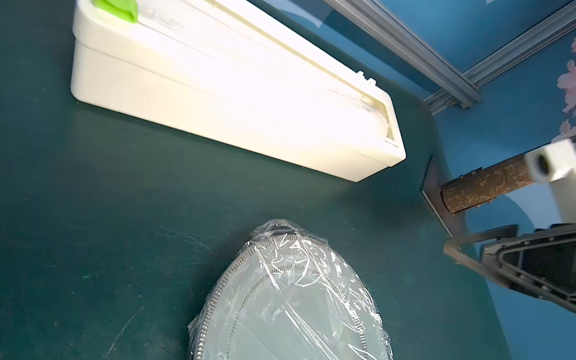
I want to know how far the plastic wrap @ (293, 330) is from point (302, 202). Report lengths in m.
0.13 meters
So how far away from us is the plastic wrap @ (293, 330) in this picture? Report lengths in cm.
26 centimeters
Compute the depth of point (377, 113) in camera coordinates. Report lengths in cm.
35 centimeters
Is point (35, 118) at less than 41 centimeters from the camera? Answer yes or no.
yes
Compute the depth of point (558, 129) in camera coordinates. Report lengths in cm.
60 centimeters
